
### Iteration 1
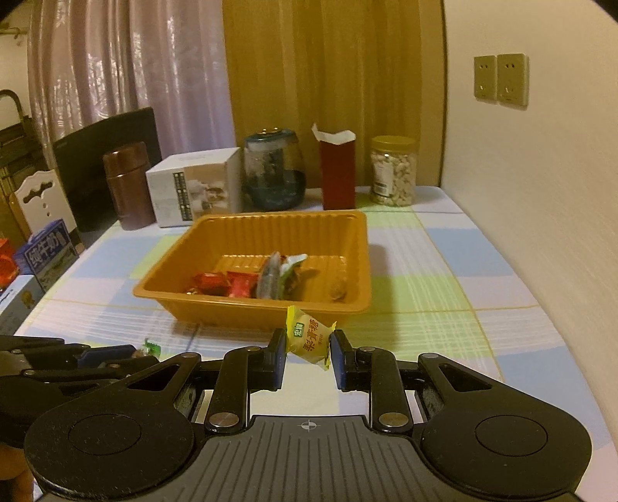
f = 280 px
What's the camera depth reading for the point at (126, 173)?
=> 52.4 centimeters
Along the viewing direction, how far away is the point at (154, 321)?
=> 34.8 centimeters

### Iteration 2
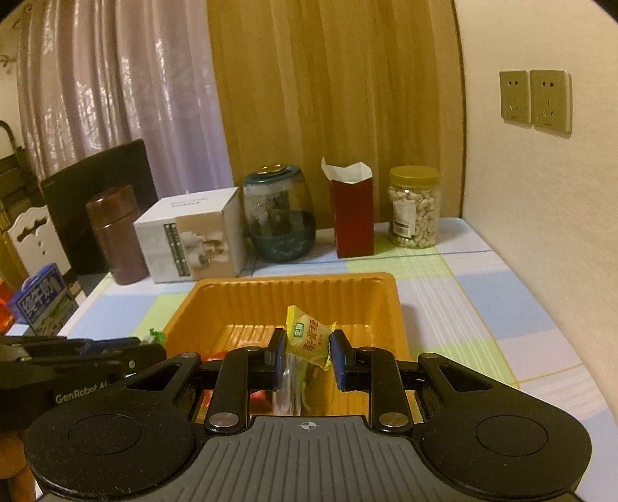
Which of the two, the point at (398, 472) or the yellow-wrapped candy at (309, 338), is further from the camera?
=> the yellow-wrapped candy at (309, 338)
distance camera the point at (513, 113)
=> 32.5 centimeters

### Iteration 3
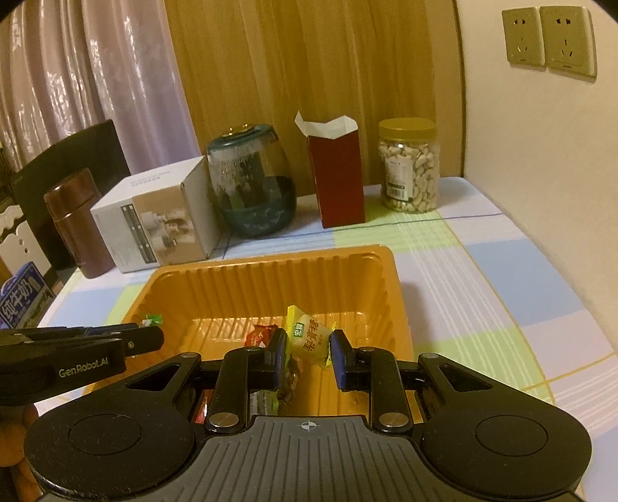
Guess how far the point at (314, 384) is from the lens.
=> 24.0 centimeters
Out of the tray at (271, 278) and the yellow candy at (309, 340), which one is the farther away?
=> the tray
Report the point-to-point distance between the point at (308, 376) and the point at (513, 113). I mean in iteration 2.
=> 48.6 centimeters
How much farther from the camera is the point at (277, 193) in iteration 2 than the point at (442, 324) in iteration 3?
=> 20.4 centimeters

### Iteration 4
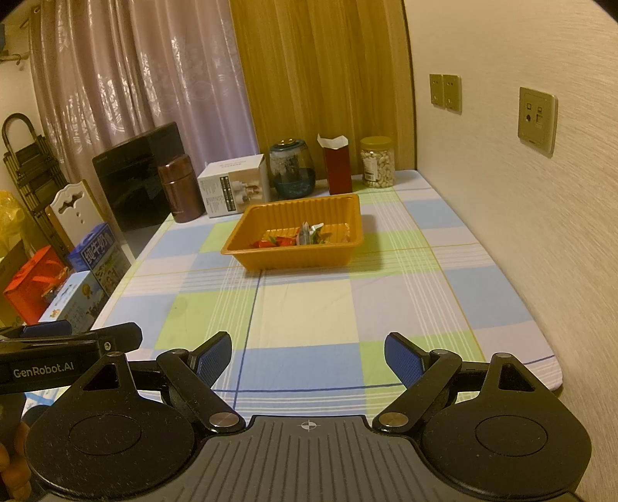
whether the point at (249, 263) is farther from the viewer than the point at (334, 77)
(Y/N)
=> N
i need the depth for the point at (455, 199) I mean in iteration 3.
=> 44.5 centimeters
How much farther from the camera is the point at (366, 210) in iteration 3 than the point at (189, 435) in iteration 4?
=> 40.6 centimeters
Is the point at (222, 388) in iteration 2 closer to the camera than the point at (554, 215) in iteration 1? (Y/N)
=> Y
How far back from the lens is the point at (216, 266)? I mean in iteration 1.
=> 44.7 centimeters
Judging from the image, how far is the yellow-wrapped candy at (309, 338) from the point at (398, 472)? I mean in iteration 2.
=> 10.1 centimeters
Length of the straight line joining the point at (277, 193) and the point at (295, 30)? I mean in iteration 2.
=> 33.2 centimeters
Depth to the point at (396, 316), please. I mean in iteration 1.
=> 32.9 centimeters
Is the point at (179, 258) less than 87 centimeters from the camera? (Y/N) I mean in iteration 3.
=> Y
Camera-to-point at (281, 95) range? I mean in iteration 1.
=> 56.2 centimeters
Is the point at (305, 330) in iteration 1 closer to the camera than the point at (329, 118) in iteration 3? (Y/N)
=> Y
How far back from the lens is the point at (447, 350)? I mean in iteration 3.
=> 23.9 centimeters
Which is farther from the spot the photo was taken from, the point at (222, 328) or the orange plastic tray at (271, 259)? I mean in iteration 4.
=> the orange plastic tray at (271, 259)
